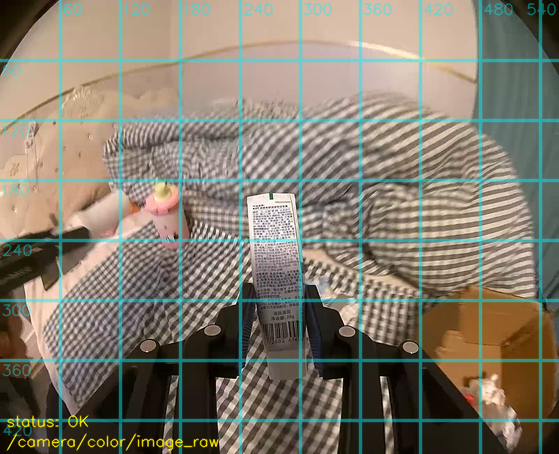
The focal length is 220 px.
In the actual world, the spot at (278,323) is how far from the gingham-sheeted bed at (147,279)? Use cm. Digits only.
40.7
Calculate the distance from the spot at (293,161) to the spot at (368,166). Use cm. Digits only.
12.5
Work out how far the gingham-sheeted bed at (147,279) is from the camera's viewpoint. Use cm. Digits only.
39.5
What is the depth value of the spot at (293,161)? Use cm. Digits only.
35.3
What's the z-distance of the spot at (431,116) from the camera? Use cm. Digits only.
26.8
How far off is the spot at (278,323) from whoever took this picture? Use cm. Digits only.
10.7
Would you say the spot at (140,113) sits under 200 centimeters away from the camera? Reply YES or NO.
YES.
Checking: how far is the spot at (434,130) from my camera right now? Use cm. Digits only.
26.6
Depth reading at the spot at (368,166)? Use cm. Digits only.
31.4
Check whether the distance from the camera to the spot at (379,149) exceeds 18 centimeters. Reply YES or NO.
YES.
